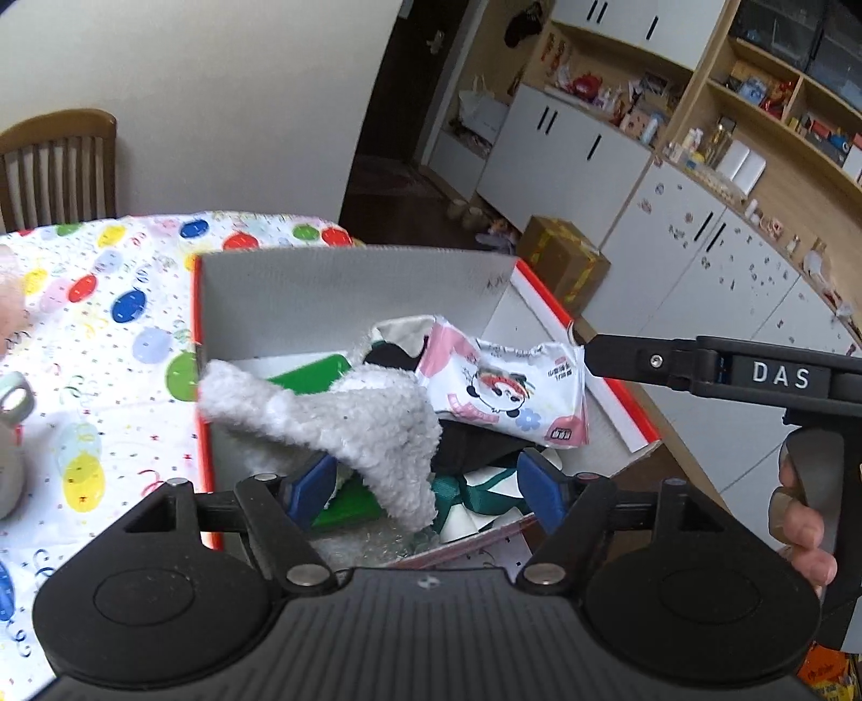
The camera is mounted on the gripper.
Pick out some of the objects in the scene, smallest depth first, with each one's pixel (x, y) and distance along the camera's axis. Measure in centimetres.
1. white fluffy cloth: [378, 421], 16.4 cm
2. green ribbon: [449, 492], 23.6 cm
3. black cloth: [463, 448], 25.6 cm
4. white bag: [536, 395], 27.0 cm
5. gray storage box: [272, 312], 28.2 cm
6. white cabinet: [748, 499], 116.5 cm
7. white cabinet: [731, 288], 117.6 cm
8. white cabinet: [669, 218], 135.1 cm
9. brown cardboard box: [564, 260], 152.5 cm
10. white cabinet: [549, 157], 180.7 cm
11. black cloth: [528, 22], 192.1 cm
12. white bag: [470, 101], 230.7 cm
13. white cabinet: [462, 169], 241.0 cm

